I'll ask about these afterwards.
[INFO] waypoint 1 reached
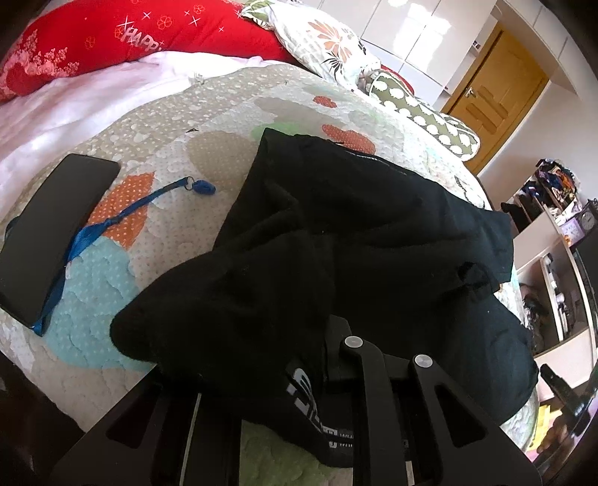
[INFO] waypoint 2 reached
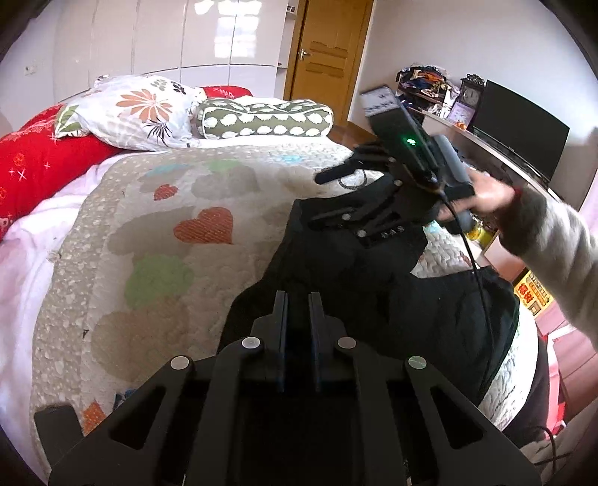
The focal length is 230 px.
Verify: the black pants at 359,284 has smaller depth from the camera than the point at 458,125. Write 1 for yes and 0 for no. 1
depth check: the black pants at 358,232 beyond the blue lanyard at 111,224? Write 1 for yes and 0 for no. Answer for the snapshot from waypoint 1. 1
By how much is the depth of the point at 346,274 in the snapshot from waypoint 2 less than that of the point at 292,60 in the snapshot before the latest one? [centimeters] 27.4 cm.
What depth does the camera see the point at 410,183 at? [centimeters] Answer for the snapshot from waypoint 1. 27.8 cm.
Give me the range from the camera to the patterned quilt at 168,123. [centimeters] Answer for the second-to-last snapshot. 21.2 cm.
